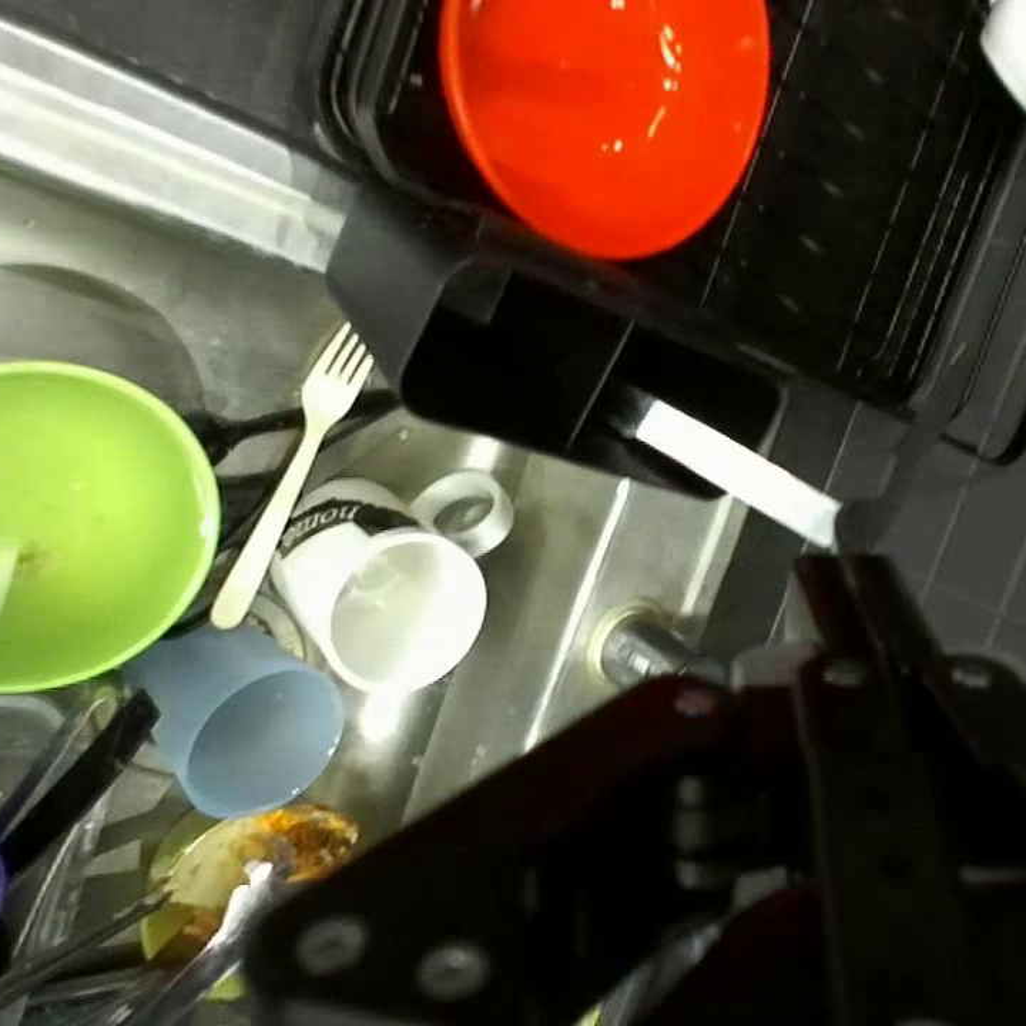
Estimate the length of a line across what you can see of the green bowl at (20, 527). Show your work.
Real span ≈ 14.4 cm
Edge pixels: (20, 361), (20, 691)
Span in the image = 691 - 361 = 330 px
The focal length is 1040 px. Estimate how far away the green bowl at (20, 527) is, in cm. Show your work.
Distance from the camera = focal length × real span / span in the image = 1040 × 14.4 / 330 = 45.4 cm
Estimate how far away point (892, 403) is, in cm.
60.1
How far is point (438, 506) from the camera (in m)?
0.613
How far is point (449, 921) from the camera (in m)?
0.086
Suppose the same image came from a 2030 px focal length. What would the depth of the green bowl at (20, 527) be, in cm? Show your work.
Distance from the camera = focal length × real span / span in the image = 2030 × 14.4 / 330 = 88.6 cm
